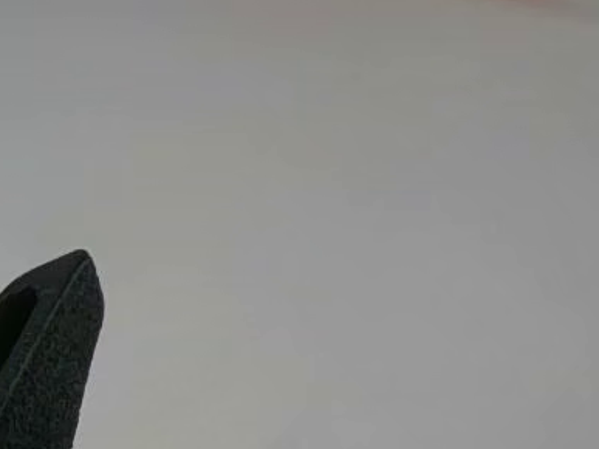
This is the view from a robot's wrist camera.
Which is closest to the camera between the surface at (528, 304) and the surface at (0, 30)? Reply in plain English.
For the surface at (528, 304) versus the surface at (0, 30), closer to the camera is the surface at (528, 304).
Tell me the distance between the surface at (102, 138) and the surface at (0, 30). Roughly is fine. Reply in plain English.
The distance from the surface at (102, 138) to the surface at (0, 30) is 9 centimeters.
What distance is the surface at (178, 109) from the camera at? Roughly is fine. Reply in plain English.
The image puts the surface at (178, 109) at a depth of 39 centimeters.
